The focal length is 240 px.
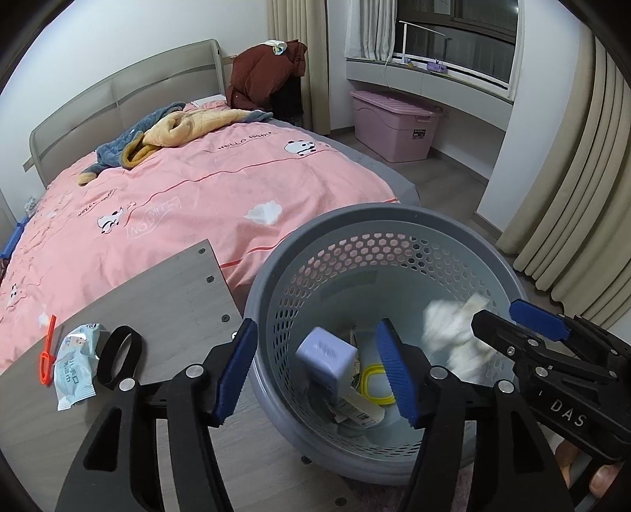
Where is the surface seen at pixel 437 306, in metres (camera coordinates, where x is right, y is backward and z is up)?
(0.163, -0.295, -0.050)

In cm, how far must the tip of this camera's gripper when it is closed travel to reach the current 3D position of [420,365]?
6.3

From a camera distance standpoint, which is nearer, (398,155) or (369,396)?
(369,396)

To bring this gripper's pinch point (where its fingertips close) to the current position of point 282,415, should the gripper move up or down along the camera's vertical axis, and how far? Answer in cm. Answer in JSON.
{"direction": "down", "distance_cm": 5.8}

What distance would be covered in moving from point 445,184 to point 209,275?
67.80 inches

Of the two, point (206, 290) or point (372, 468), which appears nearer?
point (372, 468)

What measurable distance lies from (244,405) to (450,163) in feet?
7.136

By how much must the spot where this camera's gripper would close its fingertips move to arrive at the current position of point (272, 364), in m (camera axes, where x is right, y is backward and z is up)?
(-0.034, -0.045, -0.039)

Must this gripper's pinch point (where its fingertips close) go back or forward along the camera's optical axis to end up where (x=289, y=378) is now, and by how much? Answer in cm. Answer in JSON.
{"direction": "forward", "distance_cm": 8.7}

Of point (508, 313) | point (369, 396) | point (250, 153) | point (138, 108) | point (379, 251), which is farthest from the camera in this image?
point (138, 108)

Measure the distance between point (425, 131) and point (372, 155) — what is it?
1.543 ft

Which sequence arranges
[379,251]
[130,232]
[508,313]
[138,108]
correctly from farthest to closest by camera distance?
[138,108], [130,232], [379,251], [508,313]

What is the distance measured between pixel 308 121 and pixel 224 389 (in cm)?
215.2

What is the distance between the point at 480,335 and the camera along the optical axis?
0.403 ft

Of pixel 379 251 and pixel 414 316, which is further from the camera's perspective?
pixel 414 316

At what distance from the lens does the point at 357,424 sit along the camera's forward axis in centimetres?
32.0

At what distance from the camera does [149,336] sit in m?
0.189

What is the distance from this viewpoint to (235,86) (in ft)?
3.680

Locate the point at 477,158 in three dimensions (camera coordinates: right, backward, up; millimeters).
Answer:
(1259, -1450, 868)

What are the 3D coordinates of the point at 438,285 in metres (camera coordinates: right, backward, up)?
(0.159, -0.289, -0.022)

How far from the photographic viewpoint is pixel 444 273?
27.3 centimetres

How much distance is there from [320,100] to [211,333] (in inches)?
80.68

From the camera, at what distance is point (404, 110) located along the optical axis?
128.6 cm

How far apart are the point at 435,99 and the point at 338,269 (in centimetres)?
159.2

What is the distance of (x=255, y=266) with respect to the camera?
374mm

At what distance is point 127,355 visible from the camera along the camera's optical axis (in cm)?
16.0

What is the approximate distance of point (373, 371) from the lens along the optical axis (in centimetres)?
37.3
